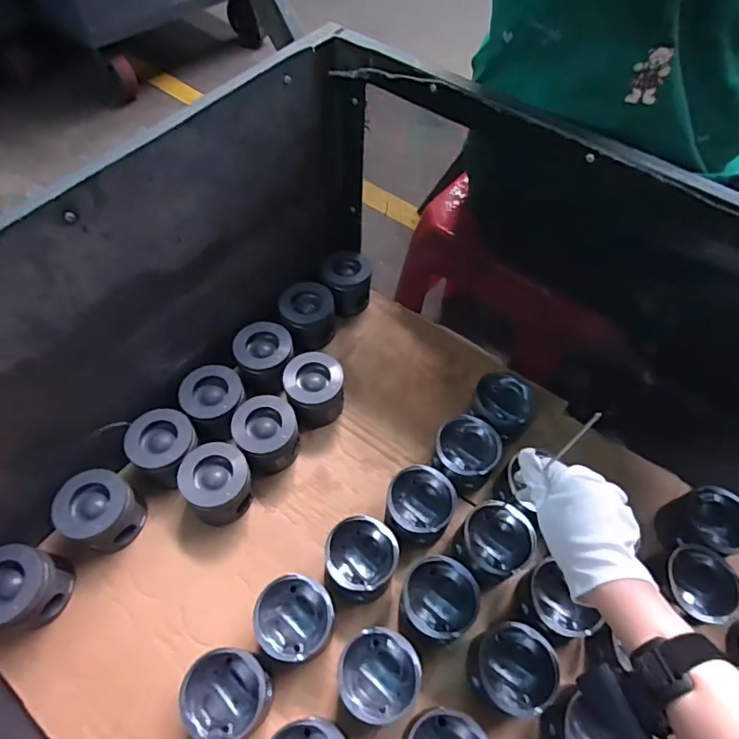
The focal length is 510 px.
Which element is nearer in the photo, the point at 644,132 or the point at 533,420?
the point at 644,132

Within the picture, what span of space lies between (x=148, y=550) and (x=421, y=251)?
582 millimetres

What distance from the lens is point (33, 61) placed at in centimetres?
161.3

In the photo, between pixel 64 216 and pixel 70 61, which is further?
pixel 70 61

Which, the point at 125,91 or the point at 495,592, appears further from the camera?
the point at 125,91

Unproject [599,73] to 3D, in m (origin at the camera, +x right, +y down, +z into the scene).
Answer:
(0.219, -0.281, 0.489)

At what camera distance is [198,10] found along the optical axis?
1.673m

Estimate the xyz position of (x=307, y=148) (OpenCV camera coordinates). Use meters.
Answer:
(-0.080, -0.282, 0.658)

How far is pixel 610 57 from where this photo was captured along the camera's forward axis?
0.479m

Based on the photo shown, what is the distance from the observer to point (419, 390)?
799mm

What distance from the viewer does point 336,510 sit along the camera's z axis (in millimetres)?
699

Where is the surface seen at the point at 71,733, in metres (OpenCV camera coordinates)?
(-0.325, 0.396, 0.559)

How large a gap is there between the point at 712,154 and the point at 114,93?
5.521ft

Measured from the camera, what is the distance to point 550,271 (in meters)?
0.748

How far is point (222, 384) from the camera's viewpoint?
2.361ft

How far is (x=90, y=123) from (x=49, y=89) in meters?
0.173

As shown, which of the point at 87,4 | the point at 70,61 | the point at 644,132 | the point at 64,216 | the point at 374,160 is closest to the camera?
the point at 64,216

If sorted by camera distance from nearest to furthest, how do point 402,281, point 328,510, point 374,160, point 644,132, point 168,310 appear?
point 644,132, point 168,310, point 328,510, point 402,281, point 374,160

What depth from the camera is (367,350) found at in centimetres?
83.8

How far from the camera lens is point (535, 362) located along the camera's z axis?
2.787 feet

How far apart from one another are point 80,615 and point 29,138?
1569 millimetres

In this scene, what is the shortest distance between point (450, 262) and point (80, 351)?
0.538 m

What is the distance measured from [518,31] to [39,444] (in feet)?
2.230
